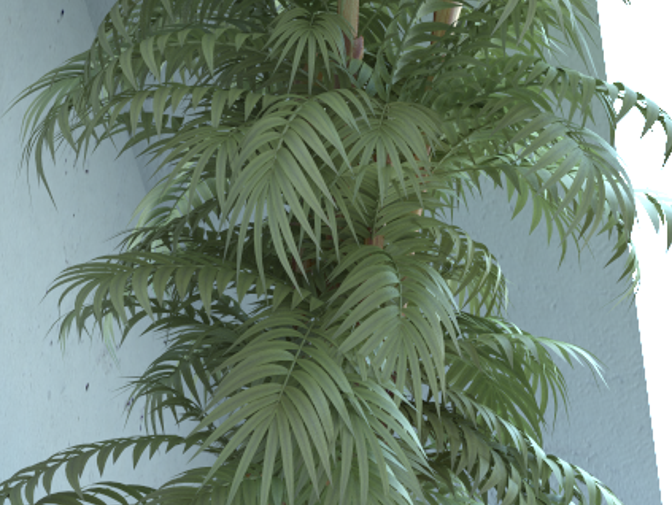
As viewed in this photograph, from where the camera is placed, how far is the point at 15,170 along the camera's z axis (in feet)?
9.36

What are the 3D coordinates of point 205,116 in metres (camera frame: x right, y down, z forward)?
(-0.15, -0.16, 1.65)

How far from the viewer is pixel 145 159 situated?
10.5ft

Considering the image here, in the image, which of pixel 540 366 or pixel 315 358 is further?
pixel 540 366

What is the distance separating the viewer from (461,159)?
196 centimetres

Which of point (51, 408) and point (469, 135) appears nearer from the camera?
point (469, 135)

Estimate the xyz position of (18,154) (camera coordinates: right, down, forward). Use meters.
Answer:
(-0.65, -0.20, 2.86)

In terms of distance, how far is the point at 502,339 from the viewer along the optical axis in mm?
1840

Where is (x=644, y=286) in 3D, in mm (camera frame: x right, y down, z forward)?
(604, 66, 2888)

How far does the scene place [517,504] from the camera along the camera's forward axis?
1.84 meters

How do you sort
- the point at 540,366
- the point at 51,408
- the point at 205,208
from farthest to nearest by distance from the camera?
the point at 51,408
the point at 540,366
the point at 205,208

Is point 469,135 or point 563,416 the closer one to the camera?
point 469,135

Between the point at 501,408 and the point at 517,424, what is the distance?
3cm

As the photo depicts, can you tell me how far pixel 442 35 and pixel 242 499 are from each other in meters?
0.68

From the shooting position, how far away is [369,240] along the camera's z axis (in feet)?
5.98

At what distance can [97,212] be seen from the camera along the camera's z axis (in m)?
3.11

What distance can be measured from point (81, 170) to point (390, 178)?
1.53 metres

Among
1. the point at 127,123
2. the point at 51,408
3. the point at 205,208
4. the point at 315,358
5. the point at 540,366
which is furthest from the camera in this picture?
the point at 51,408

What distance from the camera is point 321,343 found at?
1.58m

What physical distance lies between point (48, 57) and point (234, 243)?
1.15 meters

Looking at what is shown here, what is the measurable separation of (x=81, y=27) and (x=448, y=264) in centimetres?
119

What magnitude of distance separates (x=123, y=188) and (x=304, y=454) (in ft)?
6.11

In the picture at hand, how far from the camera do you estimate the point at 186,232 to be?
6.42 feet
